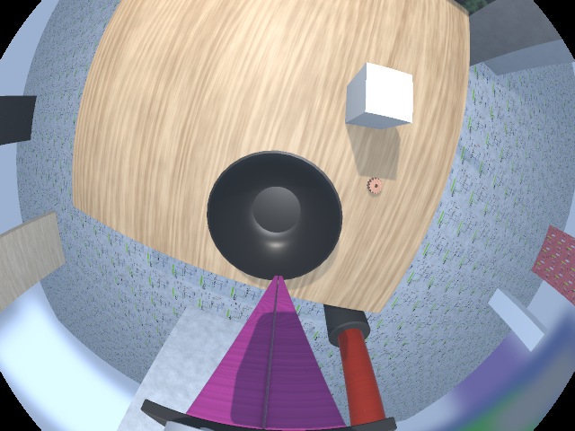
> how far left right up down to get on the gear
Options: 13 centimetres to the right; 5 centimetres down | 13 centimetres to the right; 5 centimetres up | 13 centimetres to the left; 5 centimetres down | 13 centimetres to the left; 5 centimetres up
13 centimetres to the right; 5 centimetres up
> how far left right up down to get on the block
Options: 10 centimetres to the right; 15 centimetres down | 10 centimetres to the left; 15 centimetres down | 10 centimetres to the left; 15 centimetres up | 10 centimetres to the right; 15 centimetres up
10 centimetres to the right; 15 centimetres up
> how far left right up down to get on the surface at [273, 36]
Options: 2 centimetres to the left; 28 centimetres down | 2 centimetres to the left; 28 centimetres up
2 centimetres to the left; 28 centimetres up
